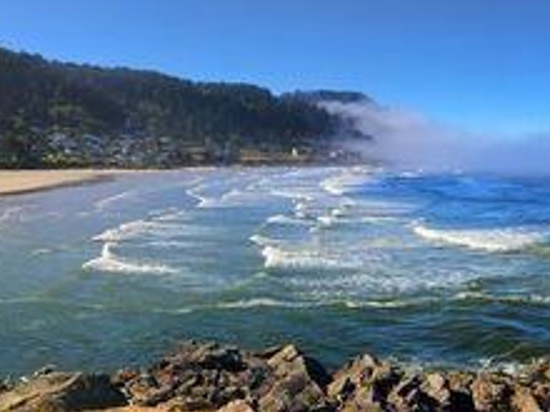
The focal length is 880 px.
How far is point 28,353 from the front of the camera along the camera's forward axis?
77.6 ft

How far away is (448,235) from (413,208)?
20.2m

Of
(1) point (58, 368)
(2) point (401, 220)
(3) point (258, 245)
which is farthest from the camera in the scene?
(2) point (401, 220)

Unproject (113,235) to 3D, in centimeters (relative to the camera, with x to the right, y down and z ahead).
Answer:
(-787, 152, 4564)

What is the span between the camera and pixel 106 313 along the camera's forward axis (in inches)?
1082

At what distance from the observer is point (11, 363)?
22.9 meters

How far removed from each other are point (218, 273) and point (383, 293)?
24.0ft

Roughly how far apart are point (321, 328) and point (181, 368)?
23.0ft

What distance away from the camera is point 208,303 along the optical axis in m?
28.8

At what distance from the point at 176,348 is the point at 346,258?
603 inches

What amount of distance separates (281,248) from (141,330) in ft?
51.8

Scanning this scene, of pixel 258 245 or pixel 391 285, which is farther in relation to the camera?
pixel 258 245

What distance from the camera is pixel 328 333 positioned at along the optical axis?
25073mm

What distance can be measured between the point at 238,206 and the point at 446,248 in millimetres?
26655

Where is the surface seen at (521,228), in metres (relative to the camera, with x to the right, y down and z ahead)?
(14.98, 1.37, 51.71)

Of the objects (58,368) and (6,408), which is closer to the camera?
(6,408)

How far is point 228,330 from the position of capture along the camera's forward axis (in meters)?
25.6

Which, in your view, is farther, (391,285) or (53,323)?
(391,285)

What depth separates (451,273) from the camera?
33.7 meters

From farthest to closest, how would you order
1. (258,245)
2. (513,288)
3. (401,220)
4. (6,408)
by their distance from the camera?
(401,220) → (258,245) → (513,288) → (6,408)

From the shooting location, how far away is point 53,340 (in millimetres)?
24686

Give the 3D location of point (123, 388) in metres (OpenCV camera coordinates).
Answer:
(-3.03, 3.79, 18.73)

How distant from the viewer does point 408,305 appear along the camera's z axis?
1098 inches
